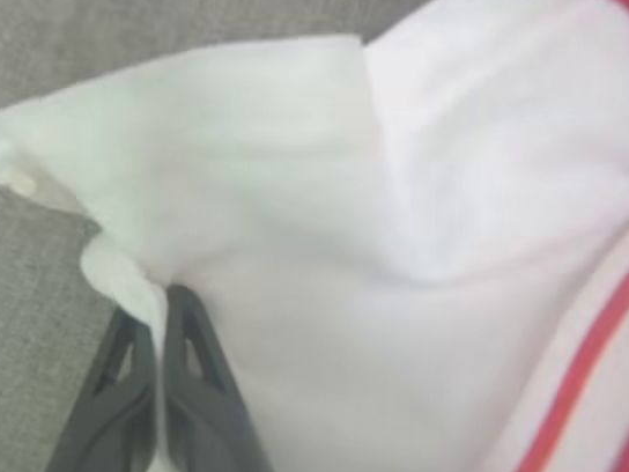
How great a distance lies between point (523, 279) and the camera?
111 mm

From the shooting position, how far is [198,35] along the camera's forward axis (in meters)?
0.129

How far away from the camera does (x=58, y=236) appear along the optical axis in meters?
0.121

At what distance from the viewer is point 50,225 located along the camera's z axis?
121mm

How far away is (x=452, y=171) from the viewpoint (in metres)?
0.109

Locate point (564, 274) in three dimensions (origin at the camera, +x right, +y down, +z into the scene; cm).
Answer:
(4.4, 0.7, 11.2)

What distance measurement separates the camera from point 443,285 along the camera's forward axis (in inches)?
4.31

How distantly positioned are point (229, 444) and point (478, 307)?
0.059 meters

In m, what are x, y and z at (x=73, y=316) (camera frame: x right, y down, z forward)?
(-0.054, 0.018, 0.120)

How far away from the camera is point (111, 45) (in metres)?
0.127

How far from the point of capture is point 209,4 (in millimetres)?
130

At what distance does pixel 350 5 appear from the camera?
13.4 cm

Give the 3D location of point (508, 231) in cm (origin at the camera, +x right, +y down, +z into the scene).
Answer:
(3.4, -0.1, 11.0)
